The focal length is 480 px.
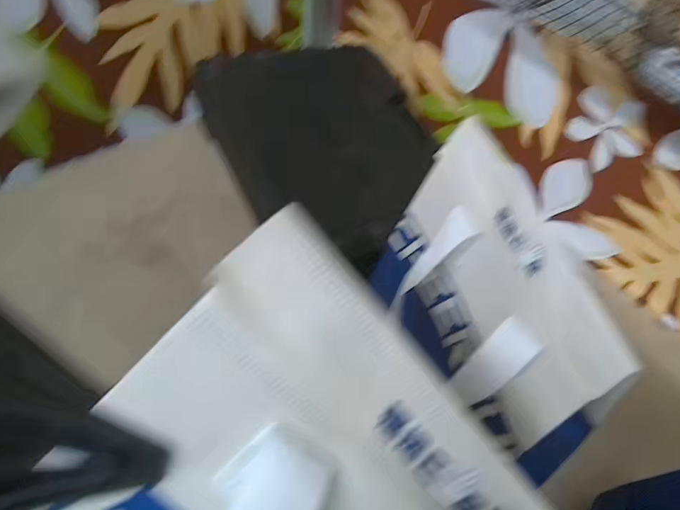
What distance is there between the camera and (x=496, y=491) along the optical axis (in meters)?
0.151

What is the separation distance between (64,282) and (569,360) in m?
0.496

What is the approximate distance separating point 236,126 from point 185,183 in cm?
9.9

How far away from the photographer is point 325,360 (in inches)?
5.96

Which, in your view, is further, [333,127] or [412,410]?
[333,127]

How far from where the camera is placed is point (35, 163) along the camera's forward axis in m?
0.670

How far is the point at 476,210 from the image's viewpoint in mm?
309

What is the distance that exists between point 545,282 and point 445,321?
0.098 metres

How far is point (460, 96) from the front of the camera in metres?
0.701

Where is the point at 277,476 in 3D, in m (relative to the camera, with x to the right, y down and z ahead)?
(-0.019, 0.066, 0.154)

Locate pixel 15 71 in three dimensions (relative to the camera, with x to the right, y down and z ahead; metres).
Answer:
(-0.071, -0.038, 0.123)

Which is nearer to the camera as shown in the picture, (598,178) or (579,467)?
(579,467)

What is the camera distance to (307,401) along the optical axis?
155 millimetres

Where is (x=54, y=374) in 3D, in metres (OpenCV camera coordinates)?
(-0.082, 0.033, 0.155)

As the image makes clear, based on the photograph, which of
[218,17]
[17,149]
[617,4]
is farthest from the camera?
[218,17]

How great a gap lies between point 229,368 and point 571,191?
1.980ft

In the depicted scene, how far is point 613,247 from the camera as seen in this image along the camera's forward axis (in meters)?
0.611

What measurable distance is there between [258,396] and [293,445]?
0.062 ft

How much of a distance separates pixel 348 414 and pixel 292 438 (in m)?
0.020

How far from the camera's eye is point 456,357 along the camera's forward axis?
322mm

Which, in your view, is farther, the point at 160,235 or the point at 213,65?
the point at 213,65

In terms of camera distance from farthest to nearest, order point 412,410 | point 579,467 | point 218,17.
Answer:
point 218,17 → point 579,467 → point 412,410

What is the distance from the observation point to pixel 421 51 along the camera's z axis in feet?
2.368
